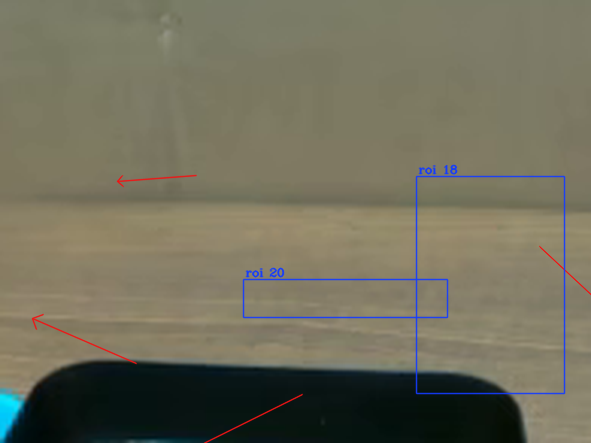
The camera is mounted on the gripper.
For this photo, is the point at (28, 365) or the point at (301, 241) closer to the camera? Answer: The point at (28, 365)
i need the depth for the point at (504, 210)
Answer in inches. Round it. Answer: 24 in
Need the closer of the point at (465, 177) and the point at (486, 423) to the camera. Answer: The point at (486, 423)
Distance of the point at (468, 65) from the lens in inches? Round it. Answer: 23 in
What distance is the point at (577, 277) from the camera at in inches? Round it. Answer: 21 in
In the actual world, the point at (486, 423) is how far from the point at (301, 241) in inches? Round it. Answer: 9 in
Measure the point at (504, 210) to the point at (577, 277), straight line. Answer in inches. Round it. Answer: 3 in
